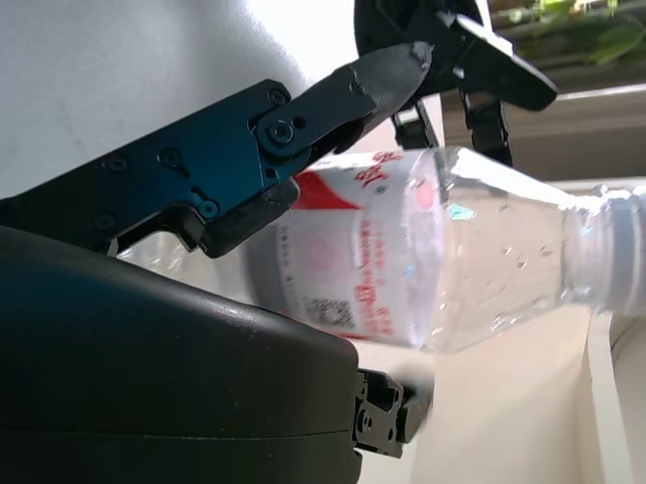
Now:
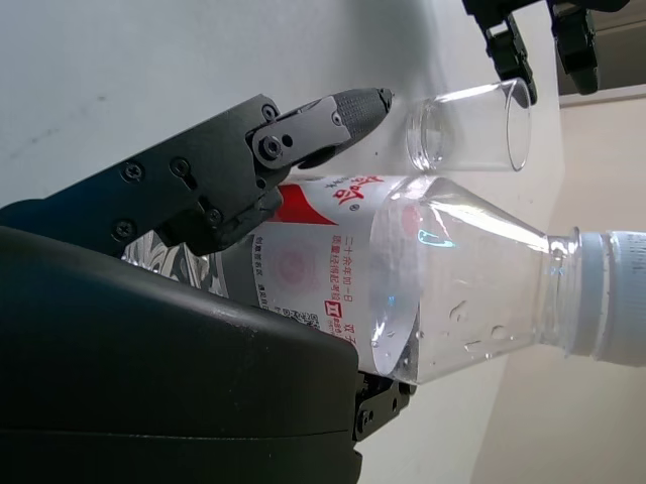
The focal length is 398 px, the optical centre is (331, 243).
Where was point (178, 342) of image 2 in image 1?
on the gripper
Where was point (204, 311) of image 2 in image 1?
on the gripper
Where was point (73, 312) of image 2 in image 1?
on the gripper
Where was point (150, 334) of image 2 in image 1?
on the gripper
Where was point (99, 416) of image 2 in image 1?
on the gripper
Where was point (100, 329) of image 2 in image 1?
on the gripper
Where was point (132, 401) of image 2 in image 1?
on the gripper
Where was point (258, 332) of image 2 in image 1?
on the gripper
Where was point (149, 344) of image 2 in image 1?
on the gripper
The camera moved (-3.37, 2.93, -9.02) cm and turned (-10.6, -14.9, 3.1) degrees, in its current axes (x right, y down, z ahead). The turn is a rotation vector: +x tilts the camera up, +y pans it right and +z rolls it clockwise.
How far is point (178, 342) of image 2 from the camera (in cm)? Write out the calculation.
Match in image 1: it moves with the camera, so can't triangulate
Estimated depth: about 5.7 cm
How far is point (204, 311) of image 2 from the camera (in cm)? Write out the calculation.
Match in image 1: it moves with the camera, so can't triangulate
Estimated depth: about 6.0 cm
